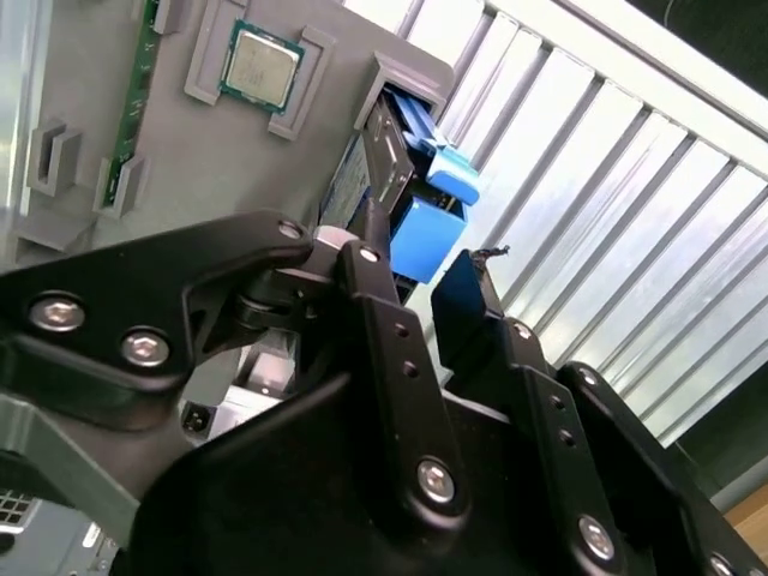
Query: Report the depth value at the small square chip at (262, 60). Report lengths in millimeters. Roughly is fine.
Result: That's 249 mm.
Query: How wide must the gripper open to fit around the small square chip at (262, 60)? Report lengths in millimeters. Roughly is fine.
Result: Probably around 36 mm.
